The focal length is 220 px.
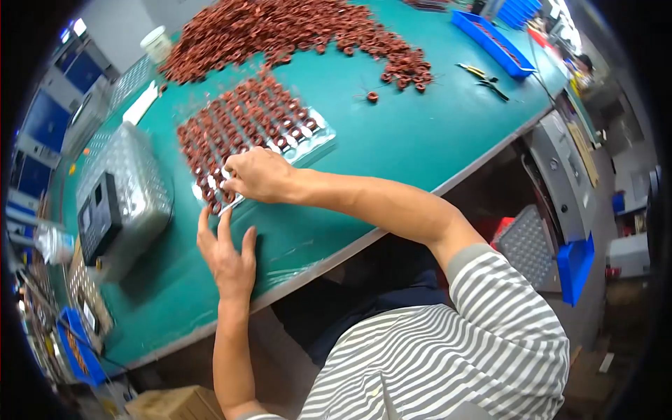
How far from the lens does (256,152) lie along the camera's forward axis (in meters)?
0.272

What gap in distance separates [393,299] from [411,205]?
0.304 metres

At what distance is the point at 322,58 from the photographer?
440mm

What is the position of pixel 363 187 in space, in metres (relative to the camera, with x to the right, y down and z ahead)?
(0.037, -0.043, 0.277)

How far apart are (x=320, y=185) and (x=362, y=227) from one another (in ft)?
0.438

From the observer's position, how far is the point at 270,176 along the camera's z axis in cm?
26.5

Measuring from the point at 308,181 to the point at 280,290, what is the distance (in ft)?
0.626

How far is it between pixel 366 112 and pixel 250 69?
0.305m

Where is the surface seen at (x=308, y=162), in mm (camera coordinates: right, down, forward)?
(-48, -104, 375)

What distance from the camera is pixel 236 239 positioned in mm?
332

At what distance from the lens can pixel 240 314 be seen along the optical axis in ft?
0.931

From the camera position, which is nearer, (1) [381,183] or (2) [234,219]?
(1) [381,183]

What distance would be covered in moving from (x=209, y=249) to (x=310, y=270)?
0.559ft

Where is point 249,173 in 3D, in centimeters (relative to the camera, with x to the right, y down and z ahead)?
(-11.3, -6.2, 26.4)

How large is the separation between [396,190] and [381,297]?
1.027 feet

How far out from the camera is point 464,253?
0.747ft

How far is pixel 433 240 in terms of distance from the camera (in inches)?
10.92

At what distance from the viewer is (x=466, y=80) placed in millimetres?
445

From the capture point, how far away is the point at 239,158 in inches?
10.68
